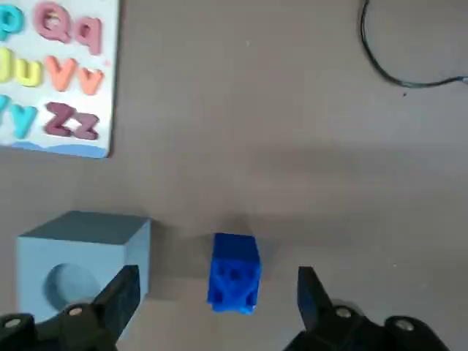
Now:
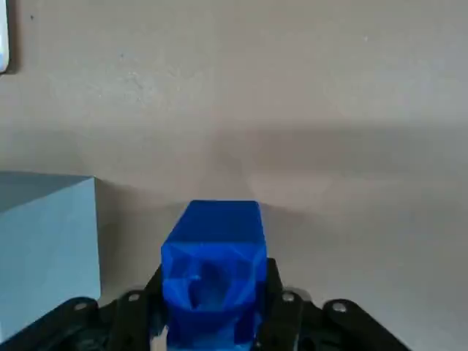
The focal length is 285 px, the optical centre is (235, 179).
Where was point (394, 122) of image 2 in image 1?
[324, 193]
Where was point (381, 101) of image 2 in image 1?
[317, 182]
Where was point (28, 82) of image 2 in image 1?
[117, 163]
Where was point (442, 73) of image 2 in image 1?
[349, 169]
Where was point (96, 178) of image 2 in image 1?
[151, 219]
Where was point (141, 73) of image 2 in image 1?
[184, 161]
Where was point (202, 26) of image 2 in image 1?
[220, 138]
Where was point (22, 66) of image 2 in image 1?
[114, 152]
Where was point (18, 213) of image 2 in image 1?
[129, 242]
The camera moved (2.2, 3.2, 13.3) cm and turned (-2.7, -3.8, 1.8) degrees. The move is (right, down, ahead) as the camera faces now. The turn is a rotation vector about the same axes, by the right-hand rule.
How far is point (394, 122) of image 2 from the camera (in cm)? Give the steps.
In image 1: (324, 193)
Lens distortion: small
With the camera's turn undone = (324, 193) rotated by (2.7, 3.8, -1.8) degrees = (345, 177)
Disparity in y = 177 - 122 = 55 px
Pixels from centre = 177 - 179 = -2 px
Depth = (focal length · move down - pixels from centre · move ahead) / disparity = (285 · 3.2 - (-2) · 13.3) / 55 = (912 - (-26.6)) / 55 = 938.6 / 55 = 17.1 cm
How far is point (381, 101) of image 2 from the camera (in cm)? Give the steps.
In image 1: (317, 182)
Lens distortion: small
With the camera's turn undone = (317, 182) rotated by (2.7, 3.8, -1.8) degrees = (338, 166)
Disparity in y = 166 - 101 = 65 px
Pixels from centre = 166 - 179 = -13 px
Depth = (focal length · move down - pixels from centre · move ahead) / disparity = (285 · 3.2 - (-13) · 13.3) / 65 = (912 - (-172.9)) / 65 = 1084.9 / 65 = 16.7 cm
